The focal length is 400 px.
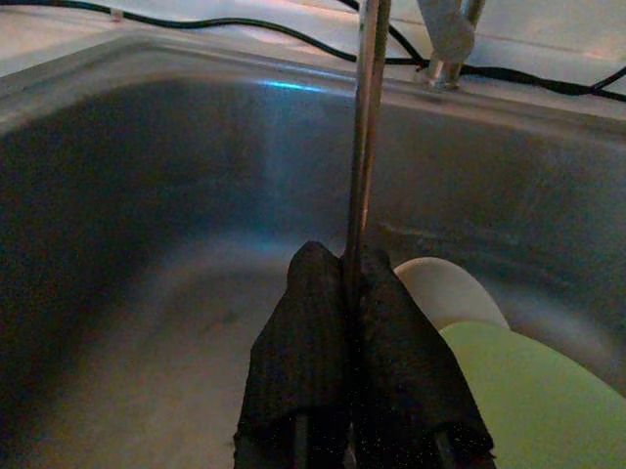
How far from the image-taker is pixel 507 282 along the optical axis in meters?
0.356

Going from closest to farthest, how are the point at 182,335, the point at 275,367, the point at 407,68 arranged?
the point at 275,367 < the point at 182,335 < the point at 407,68

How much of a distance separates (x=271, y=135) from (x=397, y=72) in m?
0.128

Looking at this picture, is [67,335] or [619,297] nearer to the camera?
[67,335]

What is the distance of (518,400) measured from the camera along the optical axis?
250 millimetres

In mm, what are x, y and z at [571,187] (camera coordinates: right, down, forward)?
(205, -33, 308)

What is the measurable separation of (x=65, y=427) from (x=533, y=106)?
0.401m

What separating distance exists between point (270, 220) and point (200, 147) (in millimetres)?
89

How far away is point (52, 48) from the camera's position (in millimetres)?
283

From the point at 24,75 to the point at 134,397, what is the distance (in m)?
0.206

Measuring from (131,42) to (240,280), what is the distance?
0.210m

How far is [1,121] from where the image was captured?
0.609 feet

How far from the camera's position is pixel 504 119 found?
0.299 m

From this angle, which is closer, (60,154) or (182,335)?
(60,154)

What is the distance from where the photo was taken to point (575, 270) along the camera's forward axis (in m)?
0.334

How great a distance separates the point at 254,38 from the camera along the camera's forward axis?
36.1 centimetres

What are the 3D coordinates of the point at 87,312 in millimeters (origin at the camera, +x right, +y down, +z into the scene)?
(-144, 53, 252)

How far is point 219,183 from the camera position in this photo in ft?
1.059

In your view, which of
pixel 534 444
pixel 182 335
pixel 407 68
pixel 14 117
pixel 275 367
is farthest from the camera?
pixel 407 68

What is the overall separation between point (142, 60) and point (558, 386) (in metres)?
0.375

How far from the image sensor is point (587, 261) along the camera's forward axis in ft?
1.072

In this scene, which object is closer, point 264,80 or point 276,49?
point 264,80

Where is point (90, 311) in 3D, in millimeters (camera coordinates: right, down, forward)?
(-143, 53, 254)
